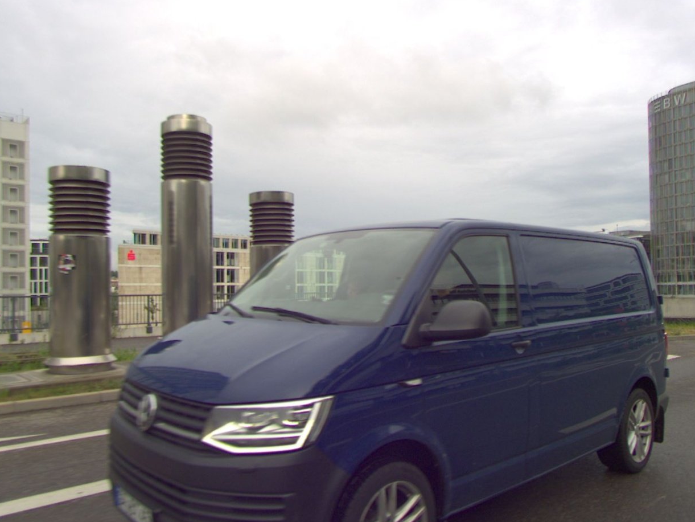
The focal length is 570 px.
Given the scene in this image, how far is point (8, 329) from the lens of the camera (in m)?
15.6

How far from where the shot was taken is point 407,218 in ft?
12.1

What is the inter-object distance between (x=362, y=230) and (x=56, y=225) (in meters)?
6.32

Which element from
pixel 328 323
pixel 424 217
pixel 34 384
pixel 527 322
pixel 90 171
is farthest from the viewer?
pixel 90 171

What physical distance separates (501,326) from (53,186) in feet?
25.1

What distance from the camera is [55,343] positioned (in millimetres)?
8191

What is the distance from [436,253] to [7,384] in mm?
6845

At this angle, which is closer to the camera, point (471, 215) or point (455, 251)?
point (455, 251)

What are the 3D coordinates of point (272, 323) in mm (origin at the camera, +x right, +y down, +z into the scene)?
(-414, 334, 3095)

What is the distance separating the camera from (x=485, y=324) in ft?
10.8

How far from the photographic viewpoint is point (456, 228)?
10.9 feet

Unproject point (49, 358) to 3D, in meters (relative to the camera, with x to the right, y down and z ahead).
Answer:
(-4.45, 1.40, 8.24)

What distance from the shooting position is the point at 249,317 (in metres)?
3.34

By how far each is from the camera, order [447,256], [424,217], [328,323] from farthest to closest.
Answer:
[424,217] → [447,256] → [328,323]

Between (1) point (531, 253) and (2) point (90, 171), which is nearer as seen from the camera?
(1) point (531, 253)

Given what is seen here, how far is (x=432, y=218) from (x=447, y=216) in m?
0.10

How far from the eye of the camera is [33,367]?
9431mm

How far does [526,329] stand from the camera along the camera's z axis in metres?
3.52

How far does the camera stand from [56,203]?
27.2 feet

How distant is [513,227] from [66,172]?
23.0 ft

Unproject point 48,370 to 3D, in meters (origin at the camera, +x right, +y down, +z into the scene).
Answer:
(-4.58, 1.61, 8.42)

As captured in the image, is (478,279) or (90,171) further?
(90,171)

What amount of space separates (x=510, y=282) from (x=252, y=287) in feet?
5.92
